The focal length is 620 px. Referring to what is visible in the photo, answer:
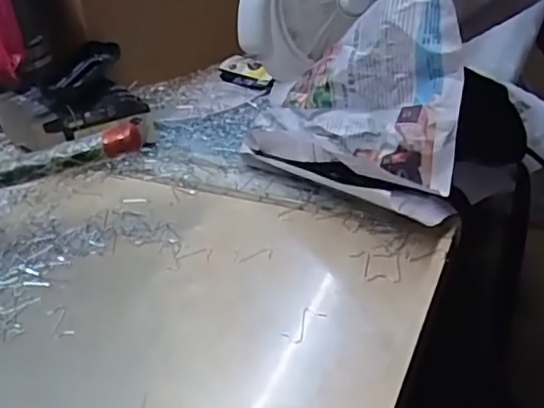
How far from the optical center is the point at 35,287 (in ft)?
1.783

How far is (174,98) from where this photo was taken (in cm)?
82.1

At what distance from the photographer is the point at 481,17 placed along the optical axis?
25.38 inches

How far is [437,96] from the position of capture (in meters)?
0.535

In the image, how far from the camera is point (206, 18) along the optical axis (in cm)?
90.7

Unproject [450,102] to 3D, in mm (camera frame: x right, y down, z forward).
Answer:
(153, -87, 529)

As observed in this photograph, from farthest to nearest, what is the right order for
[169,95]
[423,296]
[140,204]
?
[169,95] → [140,204] → [423,296]

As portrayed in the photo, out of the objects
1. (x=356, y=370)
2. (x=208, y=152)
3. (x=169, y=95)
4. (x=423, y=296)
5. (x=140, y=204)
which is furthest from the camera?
(x=169, y=95)

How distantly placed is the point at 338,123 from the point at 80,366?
31.0cm

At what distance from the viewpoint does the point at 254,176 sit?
0.648 m

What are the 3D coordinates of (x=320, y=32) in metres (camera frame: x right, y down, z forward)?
(0.059, -0.209, 0.738)

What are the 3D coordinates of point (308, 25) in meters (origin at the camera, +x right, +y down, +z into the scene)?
(0.045, -0.222, 0.753)

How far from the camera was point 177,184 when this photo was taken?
2.144 feet

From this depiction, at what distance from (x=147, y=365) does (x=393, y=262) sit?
0.689 feet

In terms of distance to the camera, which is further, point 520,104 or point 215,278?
point 520,104

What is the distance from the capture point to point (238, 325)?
0.494 m

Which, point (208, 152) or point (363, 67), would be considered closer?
point (363, 67)

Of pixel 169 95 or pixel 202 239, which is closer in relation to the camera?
pixel 202 239

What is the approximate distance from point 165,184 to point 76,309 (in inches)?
7.08

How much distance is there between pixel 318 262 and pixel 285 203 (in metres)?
0.090

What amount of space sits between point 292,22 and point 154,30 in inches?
9.17

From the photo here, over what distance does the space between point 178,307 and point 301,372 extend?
11.8 cm

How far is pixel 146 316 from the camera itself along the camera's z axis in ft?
1.667
